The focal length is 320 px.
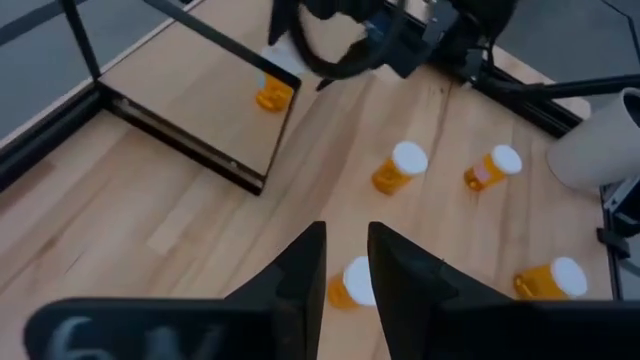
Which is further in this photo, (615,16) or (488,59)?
(615,16)

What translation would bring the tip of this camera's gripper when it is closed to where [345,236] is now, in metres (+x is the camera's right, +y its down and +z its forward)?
(0.018, 0.044, 0.275)

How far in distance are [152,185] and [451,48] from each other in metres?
0.532

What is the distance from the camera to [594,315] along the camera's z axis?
0.115ft

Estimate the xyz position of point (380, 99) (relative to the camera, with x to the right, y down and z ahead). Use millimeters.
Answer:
(93, -133, 514)

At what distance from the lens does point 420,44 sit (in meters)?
0.249

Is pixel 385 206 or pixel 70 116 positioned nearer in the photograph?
pixel 70 116

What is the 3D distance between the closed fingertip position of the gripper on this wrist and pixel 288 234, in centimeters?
26.1

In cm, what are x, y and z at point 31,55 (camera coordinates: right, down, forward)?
(-114.7, -50.5, 126.7)

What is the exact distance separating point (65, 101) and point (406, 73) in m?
0.340

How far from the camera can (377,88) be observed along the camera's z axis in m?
0.523

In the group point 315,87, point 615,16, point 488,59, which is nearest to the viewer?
point 315,87

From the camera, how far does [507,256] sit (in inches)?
17.69

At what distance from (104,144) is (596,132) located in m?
0.678

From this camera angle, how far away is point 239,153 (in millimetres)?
338

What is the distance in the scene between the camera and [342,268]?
14.36 inches

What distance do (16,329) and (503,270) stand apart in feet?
1.709

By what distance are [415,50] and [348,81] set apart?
270 mm

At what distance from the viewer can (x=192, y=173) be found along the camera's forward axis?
14.15 inches

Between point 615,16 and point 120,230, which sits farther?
point 615,16

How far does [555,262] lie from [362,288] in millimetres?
264

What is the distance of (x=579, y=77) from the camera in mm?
2661

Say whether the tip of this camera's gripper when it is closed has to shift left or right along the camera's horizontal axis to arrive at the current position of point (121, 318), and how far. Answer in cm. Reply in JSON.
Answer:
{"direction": "left", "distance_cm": 3.1}

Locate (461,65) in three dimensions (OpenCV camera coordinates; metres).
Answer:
(0.257, -0.218, 0.595)

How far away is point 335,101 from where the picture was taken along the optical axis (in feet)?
1.576

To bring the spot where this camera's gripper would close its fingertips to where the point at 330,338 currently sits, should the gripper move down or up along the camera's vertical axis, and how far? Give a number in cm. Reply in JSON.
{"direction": "down", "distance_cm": 13.8}

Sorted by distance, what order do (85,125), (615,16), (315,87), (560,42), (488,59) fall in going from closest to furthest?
1. (85,125)
2. (315,87)
3. (488,59)
4. (560,42)
5. (615,16)
